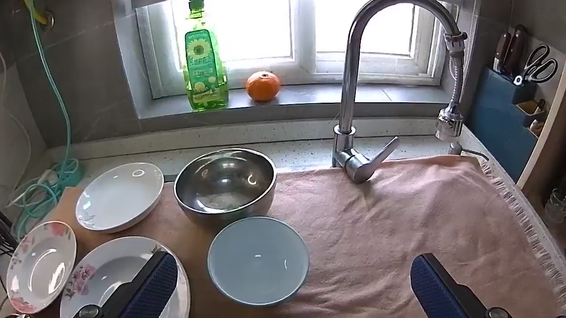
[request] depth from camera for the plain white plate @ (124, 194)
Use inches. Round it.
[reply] 18 inches
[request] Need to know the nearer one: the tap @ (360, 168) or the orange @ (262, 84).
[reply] the tap
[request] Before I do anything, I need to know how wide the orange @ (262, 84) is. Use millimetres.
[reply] 75 millimetres
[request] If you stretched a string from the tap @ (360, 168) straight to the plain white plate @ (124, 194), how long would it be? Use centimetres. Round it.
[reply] 43 centimetres
